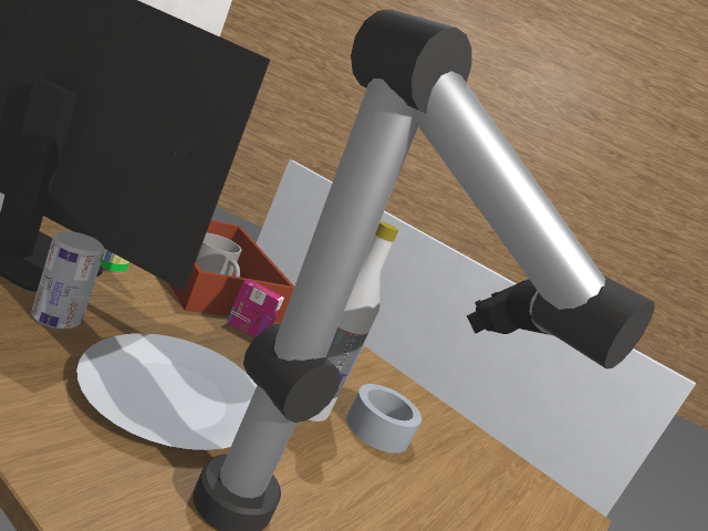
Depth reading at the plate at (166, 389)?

Around 755 millimetres

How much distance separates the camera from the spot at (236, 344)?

Around 958 millimetres

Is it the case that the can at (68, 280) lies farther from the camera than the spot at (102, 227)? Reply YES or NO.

NO

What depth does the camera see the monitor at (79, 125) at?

Around 859 millimetres

